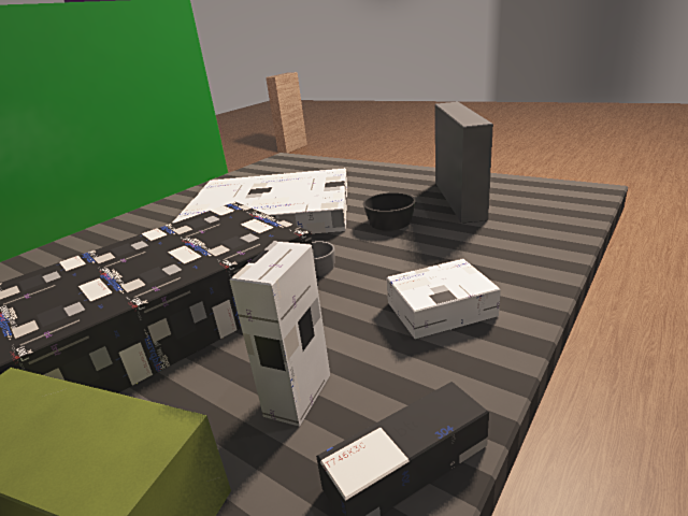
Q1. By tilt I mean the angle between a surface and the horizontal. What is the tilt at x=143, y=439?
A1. About 0°.

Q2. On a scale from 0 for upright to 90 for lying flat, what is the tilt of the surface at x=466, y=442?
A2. About 0°.

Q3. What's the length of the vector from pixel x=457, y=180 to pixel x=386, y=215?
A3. About 8.4 cm.

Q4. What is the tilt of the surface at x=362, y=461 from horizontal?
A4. About 0°.

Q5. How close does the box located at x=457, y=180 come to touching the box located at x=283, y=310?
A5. About 25.5 cm.

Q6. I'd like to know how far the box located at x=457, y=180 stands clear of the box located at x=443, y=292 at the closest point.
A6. About 12.3 cm.

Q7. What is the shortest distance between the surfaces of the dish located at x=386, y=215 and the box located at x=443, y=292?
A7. About 12.1 cm.

